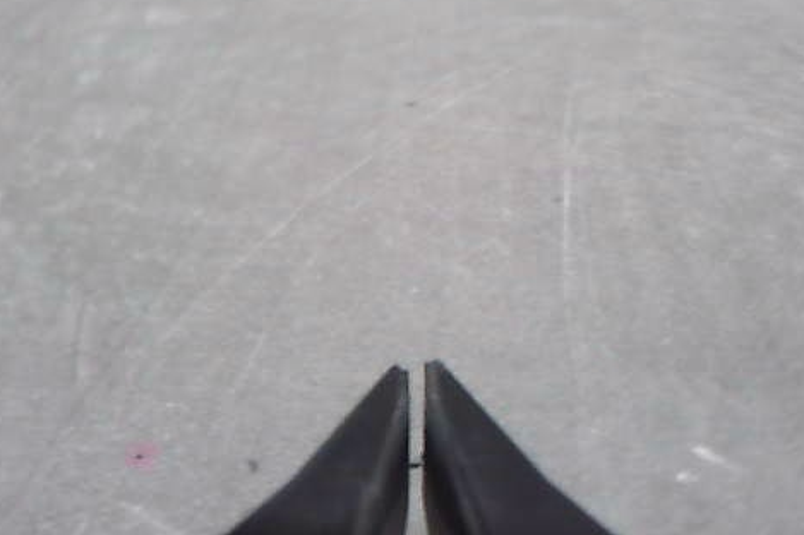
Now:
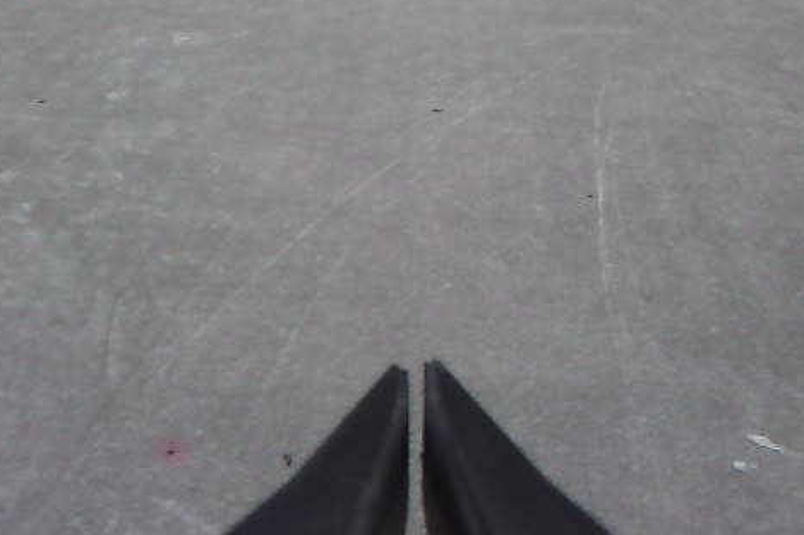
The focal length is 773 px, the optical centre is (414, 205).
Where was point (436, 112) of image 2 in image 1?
[409, 106]
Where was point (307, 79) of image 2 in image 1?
[282, 66]
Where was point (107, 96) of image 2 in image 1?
[78, 78]
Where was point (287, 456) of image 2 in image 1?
[252, 462]
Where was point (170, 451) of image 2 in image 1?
[138, 456]
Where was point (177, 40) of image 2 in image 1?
[150, 18]
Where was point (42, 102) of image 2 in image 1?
[11, 82]
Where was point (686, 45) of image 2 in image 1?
[659, 42]
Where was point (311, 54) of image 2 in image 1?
[286, 38]
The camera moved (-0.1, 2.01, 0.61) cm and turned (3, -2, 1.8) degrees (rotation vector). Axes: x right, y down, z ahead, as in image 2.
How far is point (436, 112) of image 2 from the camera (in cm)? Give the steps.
Same point in image 1: (409, 106)
Lens distortion: small
Without the rotation = (409, 106) rotated by (-3, 2, -1.8) degrees = (433, 147)
Disparity in y = 147 - 112 = 35 px
Pixels from centre = 147 - 205 = -58 px
Depth = (focal length * move down - pixels from centre * move ahead) / disparity = (773 * 2.01 - (-58) * 0.61) / 35 = (1553.73 - (-35.38)) / 35 = 1589.11 / 35 = 45.4 cm
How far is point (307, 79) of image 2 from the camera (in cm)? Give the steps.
Same point in image 1: (282, 66)
Lens distortion: small
Without the rotation = (282, 66) rotated by (-3, 2, -1.8) degrees = (307, 112)
Disparity in y = 112 - 79 = 33 px
Pixels from centre = 112 - 205 = -93 px
Depth = (focal length * move down - pixels from centre * move ahead) / disparity = (773 * 2.01 - (-93) * 0.61) / 33 = (1553.73 - (-56.73)) / 33 = 1610.46 / 33 = 48.8 cm
